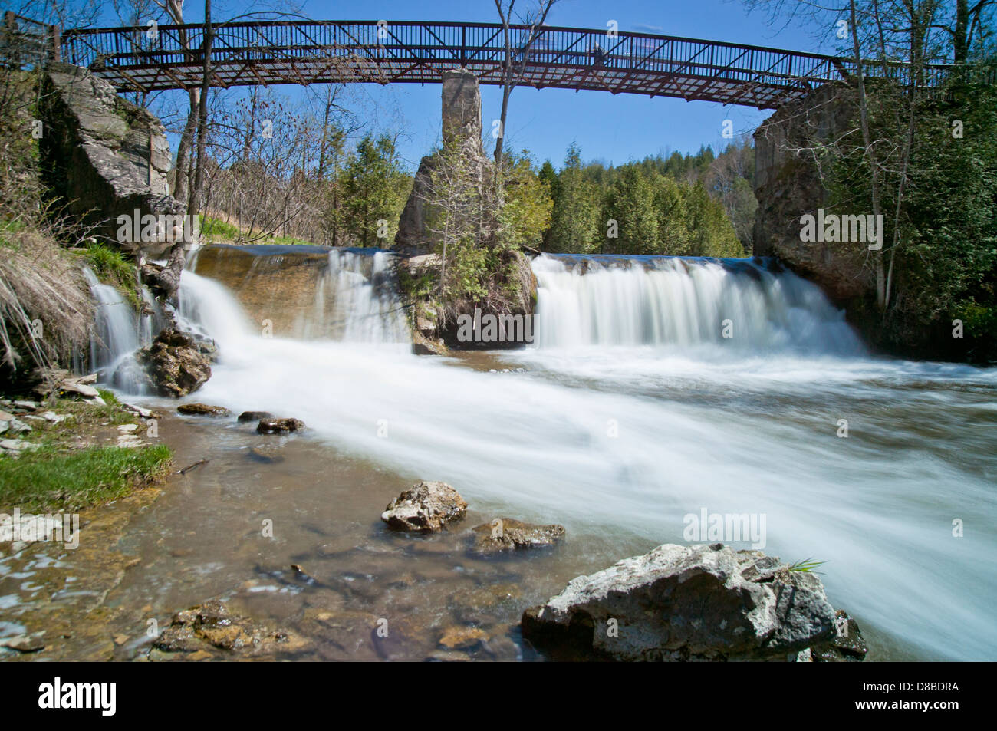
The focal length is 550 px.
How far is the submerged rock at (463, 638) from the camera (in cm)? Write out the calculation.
Edge pixels: (439, 638), (489, 638)
True size ≈ 28.0 cm
Size in the image = 489 − 439 = 50 px
Distance from the camera = focal length × true size ÷ size in the image = 550 × 28.0 ÷ 50 = 308.0 cm
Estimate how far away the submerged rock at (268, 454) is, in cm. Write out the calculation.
Edge pixels: (249, 450), (284, 459)
True size ≈ 39.4 cm
Size in the image = √((284 − 249)² + (459 − 450)²) = 36 px
Distance from the camera = focal length × true size ÷ size in the image = 550 × 39.4 ÷ 36 = 601.9 cm
